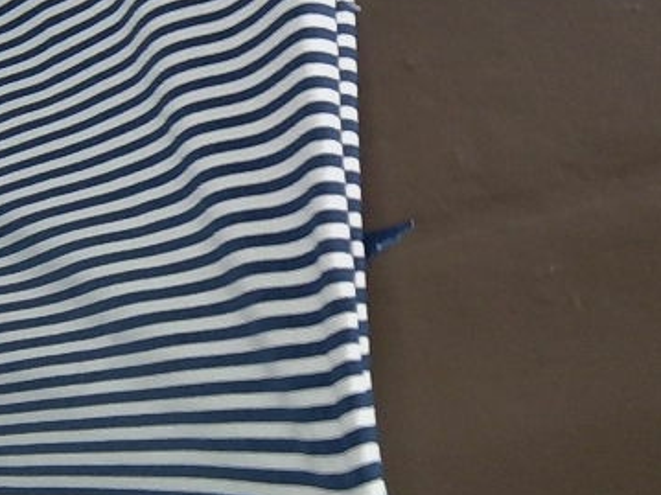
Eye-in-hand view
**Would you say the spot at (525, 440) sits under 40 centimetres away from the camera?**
yes

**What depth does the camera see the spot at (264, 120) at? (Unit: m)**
0.226 metres

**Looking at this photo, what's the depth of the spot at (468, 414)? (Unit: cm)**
30.7 centimetres

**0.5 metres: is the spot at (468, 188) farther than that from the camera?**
no

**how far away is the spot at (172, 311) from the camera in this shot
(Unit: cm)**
22.7 centimetres

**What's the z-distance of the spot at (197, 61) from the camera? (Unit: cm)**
24.1 centimetres

